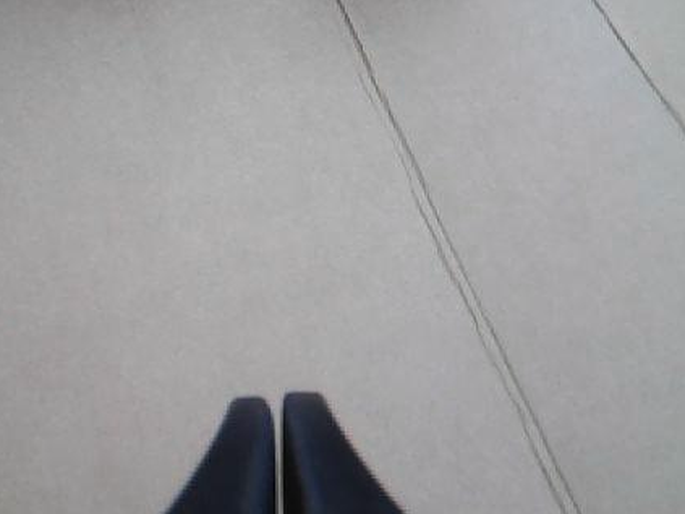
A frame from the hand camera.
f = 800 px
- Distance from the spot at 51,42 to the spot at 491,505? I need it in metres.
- 0.273m.
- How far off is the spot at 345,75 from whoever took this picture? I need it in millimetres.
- 377mm.
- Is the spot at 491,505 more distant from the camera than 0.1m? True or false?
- True.
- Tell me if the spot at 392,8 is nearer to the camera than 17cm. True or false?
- False.
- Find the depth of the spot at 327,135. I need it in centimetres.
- 35.7cm.
